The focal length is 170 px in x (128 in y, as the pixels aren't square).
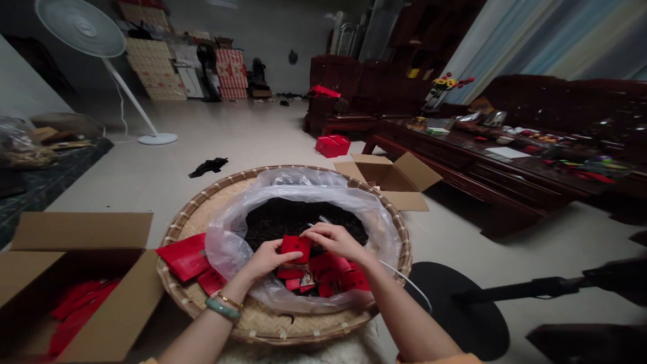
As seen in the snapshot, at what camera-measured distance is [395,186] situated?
1279mm

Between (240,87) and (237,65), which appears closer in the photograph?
(237,65)

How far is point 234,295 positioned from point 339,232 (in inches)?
9.19

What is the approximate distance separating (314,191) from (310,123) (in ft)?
6.76

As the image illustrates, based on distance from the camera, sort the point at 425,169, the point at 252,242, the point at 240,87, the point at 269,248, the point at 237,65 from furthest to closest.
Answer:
1. the point at 240,87
2. the point at 237,65
3. the point at 425,169
4. the point at 252,242
5. the point at 269,248

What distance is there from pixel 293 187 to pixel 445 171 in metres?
1.35

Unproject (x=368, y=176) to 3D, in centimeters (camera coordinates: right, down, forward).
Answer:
(39.3, -6.9, 158.3)

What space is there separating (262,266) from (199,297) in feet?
0.67

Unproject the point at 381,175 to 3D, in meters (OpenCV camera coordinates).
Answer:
(0.465, -0.071, 1.450)

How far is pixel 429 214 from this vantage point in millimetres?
1366

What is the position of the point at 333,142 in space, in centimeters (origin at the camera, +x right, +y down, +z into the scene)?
(10.2, -55.0, 182.4)

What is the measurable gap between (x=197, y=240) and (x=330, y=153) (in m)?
1.54

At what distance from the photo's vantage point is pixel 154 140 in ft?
5.53

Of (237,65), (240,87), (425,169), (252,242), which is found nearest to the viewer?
(252,242)

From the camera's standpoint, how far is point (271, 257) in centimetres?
33.2

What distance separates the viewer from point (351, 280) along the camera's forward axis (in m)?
0.41

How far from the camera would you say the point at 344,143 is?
1.90 m

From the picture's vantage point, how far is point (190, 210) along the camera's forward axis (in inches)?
20.01

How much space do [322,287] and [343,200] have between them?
0.28 metres

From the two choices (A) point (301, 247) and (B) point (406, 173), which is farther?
(B) point (406, 173)

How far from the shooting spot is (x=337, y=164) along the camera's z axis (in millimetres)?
1212

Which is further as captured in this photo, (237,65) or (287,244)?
(237,65)

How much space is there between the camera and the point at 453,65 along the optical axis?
104.32 inches
